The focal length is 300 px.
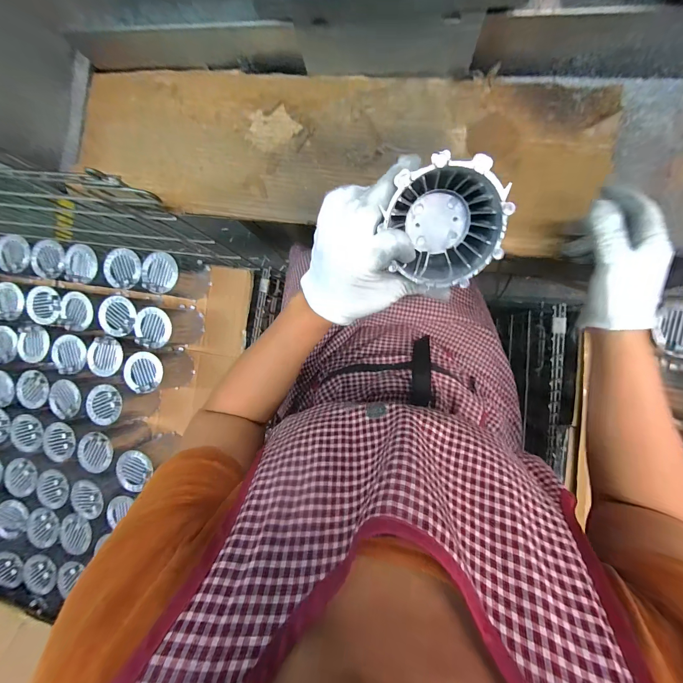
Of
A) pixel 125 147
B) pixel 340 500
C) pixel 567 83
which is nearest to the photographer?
pixel 340 500

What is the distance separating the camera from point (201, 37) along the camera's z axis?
1.262 ft

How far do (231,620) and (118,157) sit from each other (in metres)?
0.59

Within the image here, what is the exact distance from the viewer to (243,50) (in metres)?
0.39

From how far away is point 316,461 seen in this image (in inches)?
9.54

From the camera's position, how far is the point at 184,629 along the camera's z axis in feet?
0.52

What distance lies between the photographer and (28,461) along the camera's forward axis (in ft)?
2.23

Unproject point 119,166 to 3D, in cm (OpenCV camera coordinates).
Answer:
(-33.5, -26.5, 44.7)

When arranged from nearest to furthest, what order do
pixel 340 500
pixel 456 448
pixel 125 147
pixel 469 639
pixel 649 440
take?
pixel 469 639 → pixel 340 500 → pixel 456 448 → pixel 649 440 → pixel 125 147

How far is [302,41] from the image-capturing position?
360 mm

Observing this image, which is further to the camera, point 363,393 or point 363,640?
point 363,393

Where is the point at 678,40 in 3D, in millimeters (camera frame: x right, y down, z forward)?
(371, -331, 325)

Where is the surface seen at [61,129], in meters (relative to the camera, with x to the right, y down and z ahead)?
(-0.448, -0.341, 0.474)

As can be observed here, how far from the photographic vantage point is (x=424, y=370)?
0.39 metres

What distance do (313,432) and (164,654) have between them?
0.15 meters

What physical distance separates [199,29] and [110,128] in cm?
20.7

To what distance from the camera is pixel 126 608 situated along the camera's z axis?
16.8 cm

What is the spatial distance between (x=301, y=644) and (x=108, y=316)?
72.3 centimetres

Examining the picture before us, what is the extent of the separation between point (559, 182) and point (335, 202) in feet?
0.98

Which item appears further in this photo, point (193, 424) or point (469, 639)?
point (193, 424)

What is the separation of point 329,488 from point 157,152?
0.52 metres

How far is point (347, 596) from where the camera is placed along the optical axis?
17.6 centimetres

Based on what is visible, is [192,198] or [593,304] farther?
[192,198]
